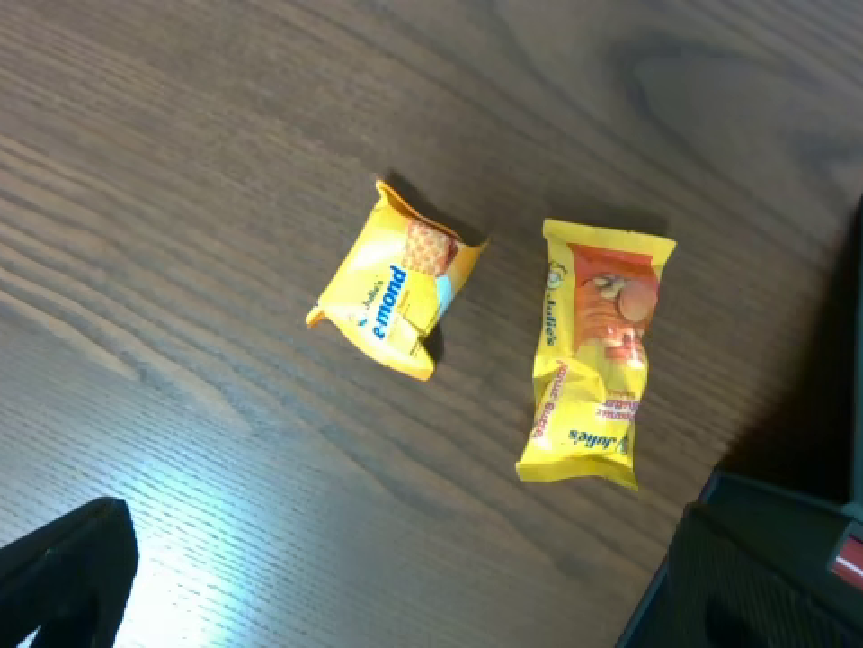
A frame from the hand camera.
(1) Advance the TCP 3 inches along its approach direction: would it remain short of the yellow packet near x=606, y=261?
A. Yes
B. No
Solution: A
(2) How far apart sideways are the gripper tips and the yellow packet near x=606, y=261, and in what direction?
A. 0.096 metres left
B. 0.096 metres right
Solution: B
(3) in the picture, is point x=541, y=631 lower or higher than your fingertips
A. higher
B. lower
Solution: B
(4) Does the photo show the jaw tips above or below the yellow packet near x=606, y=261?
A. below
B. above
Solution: A
